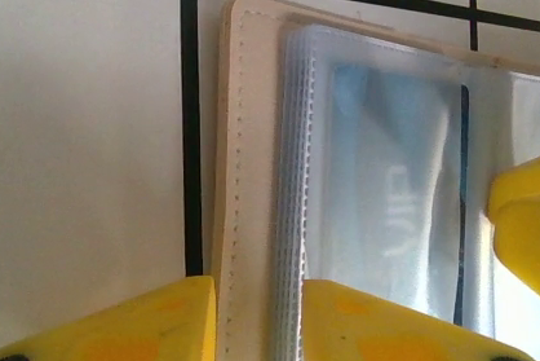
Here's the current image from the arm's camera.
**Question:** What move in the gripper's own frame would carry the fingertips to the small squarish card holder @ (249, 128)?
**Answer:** Left: 1mm / up: 21mm / forward: 28mm.

